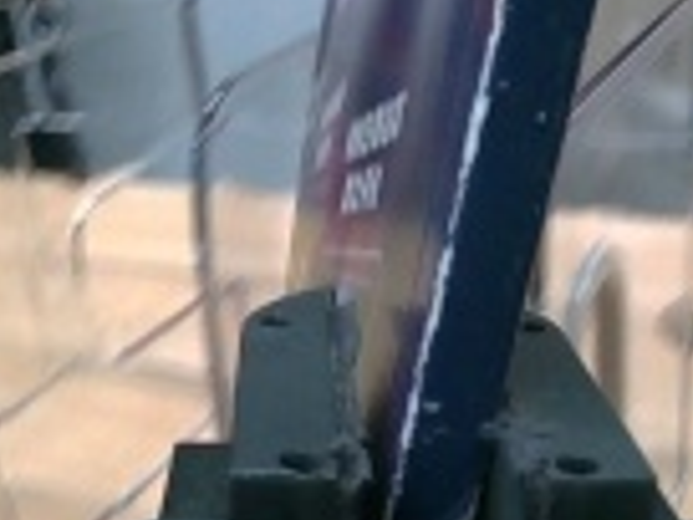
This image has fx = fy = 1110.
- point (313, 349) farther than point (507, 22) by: 0.027 metres
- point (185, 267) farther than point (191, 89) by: 0.136 metres
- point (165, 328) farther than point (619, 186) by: 0.230 metres
